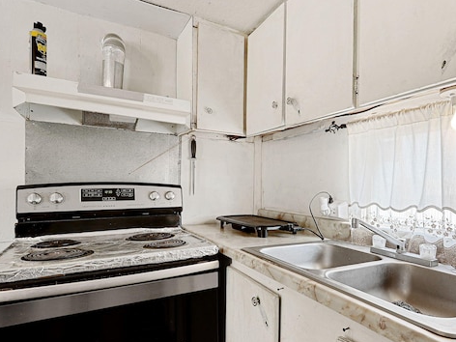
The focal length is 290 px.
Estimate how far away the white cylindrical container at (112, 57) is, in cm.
157.0
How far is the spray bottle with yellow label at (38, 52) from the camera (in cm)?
136.8
